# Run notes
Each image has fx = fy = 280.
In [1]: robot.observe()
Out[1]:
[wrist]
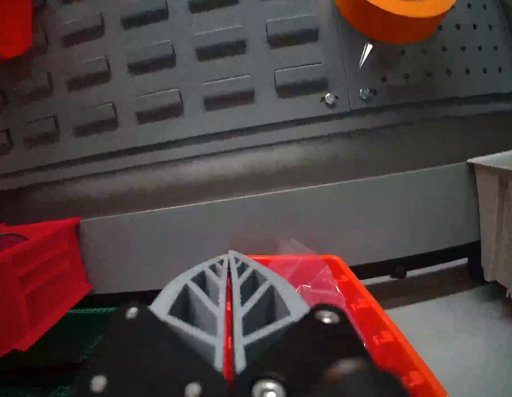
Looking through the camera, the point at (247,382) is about 5.6 centimeters away.
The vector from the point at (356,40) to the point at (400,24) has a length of 6.1 centimeters.
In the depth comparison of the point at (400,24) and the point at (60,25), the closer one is the point at (400,24).
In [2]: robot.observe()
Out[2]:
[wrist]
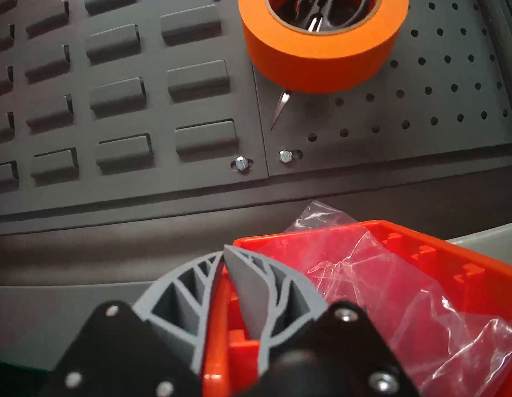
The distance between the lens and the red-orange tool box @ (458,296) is 11.3 centimeters.
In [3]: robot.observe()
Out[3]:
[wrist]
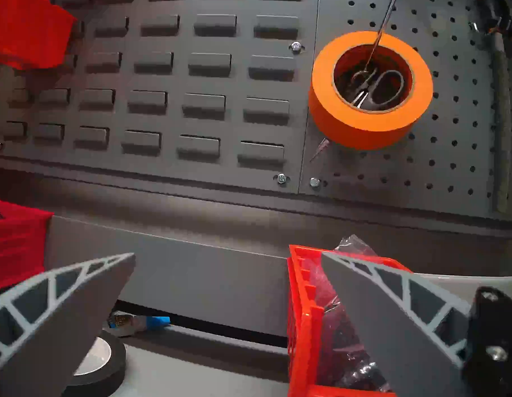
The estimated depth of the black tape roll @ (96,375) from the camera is 23.4 centimeters.
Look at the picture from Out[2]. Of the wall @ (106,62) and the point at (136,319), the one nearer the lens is the point at (136,319).
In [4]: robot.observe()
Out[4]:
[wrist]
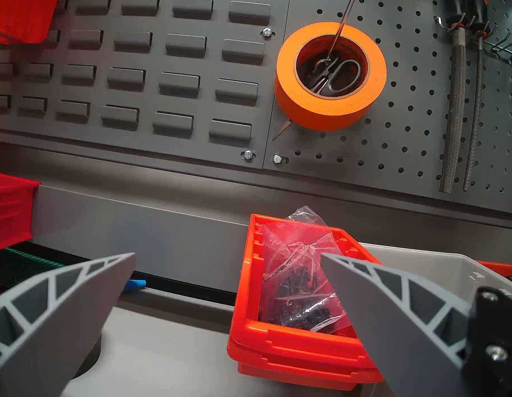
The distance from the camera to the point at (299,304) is 20.1 centimeters.
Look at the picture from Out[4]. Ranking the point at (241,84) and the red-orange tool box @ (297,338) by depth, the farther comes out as the point at (241,84).
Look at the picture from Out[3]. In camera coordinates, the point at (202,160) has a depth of 31.4 centimeters.
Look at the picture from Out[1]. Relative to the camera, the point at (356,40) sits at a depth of 26.6 centimeters.
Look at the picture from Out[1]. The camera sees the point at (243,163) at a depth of 35.9 centimeters.
